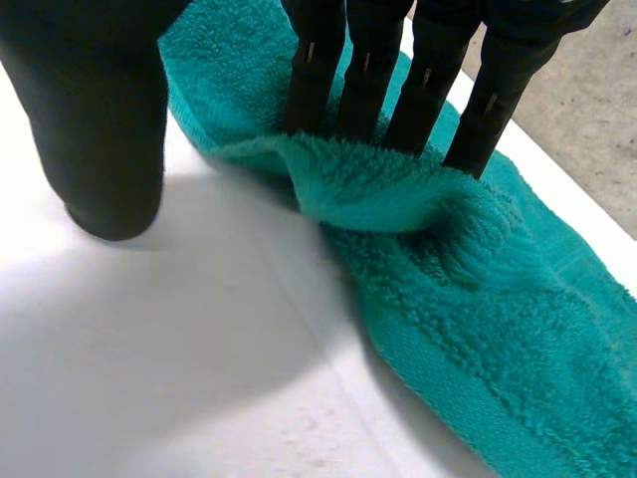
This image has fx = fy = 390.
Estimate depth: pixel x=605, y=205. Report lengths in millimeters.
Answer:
About 507 millimeters from the camera.
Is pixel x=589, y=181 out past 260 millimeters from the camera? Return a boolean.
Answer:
true
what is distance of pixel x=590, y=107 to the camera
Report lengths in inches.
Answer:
That's 19.9 inches.
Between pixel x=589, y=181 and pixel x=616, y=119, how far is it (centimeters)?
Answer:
Just about 8.1 centimeters.
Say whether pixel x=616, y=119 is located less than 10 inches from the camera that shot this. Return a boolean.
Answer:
false
